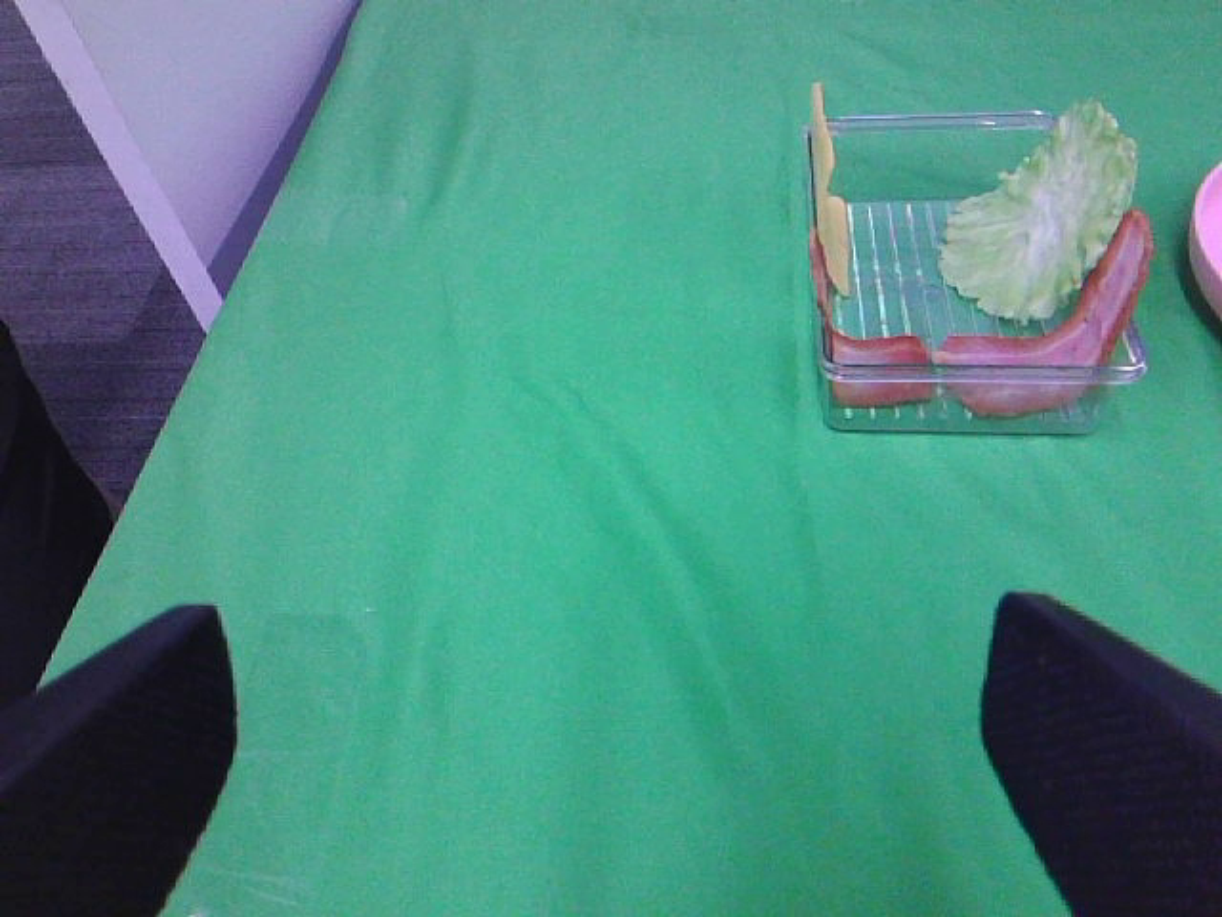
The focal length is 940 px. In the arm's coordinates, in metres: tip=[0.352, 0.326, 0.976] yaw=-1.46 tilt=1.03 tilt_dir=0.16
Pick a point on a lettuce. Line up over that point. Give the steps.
Lettuce: pixel (1020, 247)
Going straight down, the gripper lands: below the image
Offset right in the image: about 0.197 m
Offset up in the image: about 0.314 m
Image right, in the arm's axes = (cos(yaw), sin(yaw)) = (cos(-1.46), sin(-1.46)) = (0.111, -0.994)
Image up, in the arm's axes = (-sin(yaw), cos(yaw)) = (0.994, 0.111)
Move = offset right * image right + offset up * image up = 0.197 * (0.111, -0.994) + 0.314 * (0.994, 0.111) = (0.334, -0.161) m
Goal = tip + move = (0.352, 0.326) + (0.334, -0.161) = (0.686, 0.165) m
Length of the move = sqrt(0.334^2 + (-0.161)^2) = 0.371 m
Already lined up (within 0.02 m)? 0.371 >= 0.02, so no
